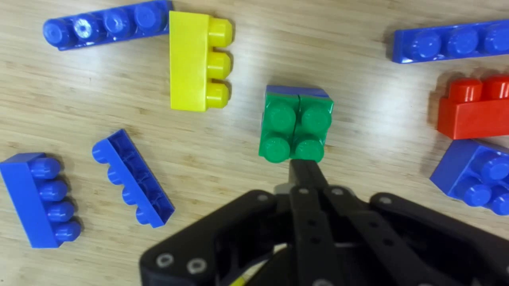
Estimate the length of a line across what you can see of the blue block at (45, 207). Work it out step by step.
Real size: about 12.8 cm
Opposite edges: (24, 153), (60, 244)
Apparent size = sqrt((60 - 24)^2 + (244 - 153)^2) = 98 px
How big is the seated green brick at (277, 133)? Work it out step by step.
Real size: about 6.4 cm
Opposite edges: (273, 162), (283, 94)
Apparent size = sqrt((283 - 273)^2 + (162 - 94)^2) = 69 px
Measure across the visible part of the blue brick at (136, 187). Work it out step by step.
Real size: about 12.7 cm
Opposite edges: (105, 138), (161, 225)
Apparent size = sqrt((161 - 105)^2 + (225 - 138)^2) = 103 px
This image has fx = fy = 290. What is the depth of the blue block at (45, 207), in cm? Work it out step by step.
Depth = focal length * real size / apparent size = 290 * 12.8 / 98 = 37.9 cm
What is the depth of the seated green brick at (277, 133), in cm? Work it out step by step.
Depth = focal length * real size / apparent size = 290 * 6.4 / 69 = 26.9 cm
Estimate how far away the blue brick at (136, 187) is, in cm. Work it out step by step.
Depth = focal length * real size / apparent size = 290 * 12.7 / 103 = 35.8 cm
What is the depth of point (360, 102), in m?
0.328
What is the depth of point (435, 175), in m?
0.349
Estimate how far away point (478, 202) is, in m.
0.310
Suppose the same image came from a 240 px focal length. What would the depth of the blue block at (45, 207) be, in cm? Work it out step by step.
Depth = focal length * real size / apparent size = 240 * 12.8 / 98 = 31.3 cm
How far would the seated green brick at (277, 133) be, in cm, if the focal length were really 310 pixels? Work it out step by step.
Depth = focal length * real size / apparent size = 310 * 6.4 / 69 = 28.8 cm
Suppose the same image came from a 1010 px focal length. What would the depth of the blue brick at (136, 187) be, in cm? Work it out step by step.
Depth = focal length * real size / apparent size = 1010 * 12.7 / 103 = 124.5 cm
